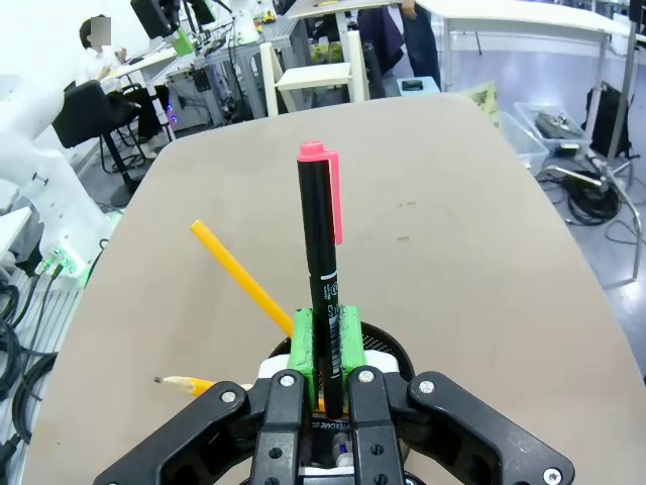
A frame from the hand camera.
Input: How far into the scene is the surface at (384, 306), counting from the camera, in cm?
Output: About 32 cm from the camera.
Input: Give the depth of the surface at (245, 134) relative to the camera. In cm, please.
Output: Roughly 62 cm from the viewpoint.
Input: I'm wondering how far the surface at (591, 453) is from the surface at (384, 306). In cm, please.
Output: ~22 cm
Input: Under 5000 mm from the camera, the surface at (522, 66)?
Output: yes
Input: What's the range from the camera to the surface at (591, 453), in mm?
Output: Estimated at 185 mm.
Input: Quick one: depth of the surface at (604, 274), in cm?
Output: 126 cm.
